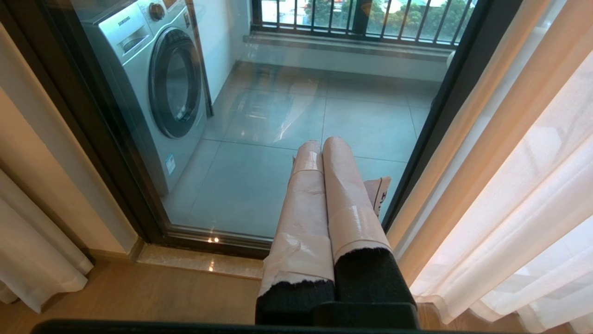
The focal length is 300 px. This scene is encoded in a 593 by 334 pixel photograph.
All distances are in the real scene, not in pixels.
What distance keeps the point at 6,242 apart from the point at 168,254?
0.532 m

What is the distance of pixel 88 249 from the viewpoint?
1230 millimetres

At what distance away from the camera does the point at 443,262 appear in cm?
97.7

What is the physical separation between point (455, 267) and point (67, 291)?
144.1 centimetres

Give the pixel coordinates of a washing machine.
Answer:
[152,88]

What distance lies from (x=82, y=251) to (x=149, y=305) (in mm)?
389

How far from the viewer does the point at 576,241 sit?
0.782 metres

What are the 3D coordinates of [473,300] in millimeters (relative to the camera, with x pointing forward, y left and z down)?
(969, -579, 435)

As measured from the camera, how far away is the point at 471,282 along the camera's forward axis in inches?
37.74

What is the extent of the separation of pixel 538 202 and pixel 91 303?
1.508 meters

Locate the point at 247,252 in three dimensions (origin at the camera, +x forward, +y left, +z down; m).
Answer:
(1.288, 0.219, 0.362)

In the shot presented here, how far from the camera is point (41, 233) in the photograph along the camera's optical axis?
101.5 centimetres

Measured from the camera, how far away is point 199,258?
4.184ft

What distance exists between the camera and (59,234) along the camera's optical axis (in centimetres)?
108.2

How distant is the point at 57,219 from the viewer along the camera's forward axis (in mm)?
1088
